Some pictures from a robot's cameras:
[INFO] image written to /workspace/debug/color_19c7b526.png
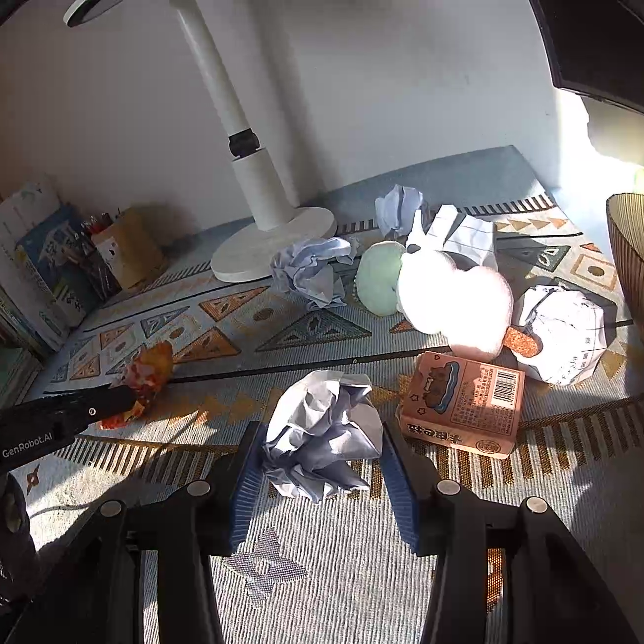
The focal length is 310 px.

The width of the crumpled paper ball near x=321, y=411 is 0.04 m.
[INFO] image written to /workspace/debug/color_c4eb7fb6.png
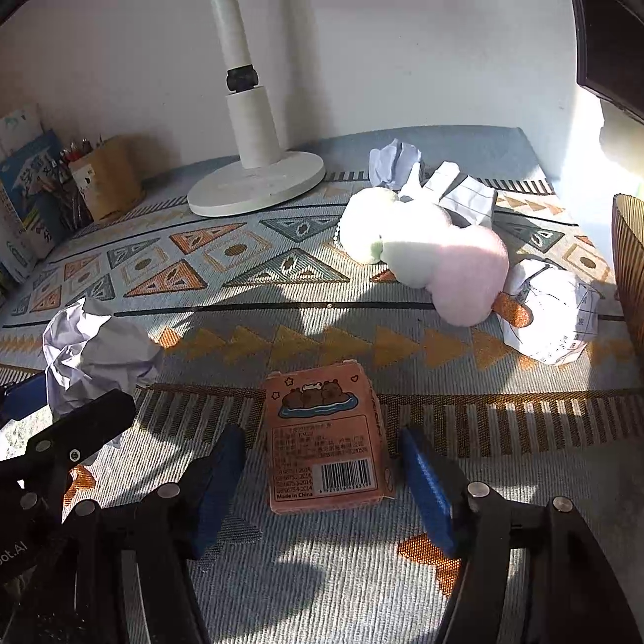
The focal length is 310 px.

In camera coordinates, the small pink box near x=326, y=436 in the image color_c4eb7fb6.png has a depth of 0.11 m.
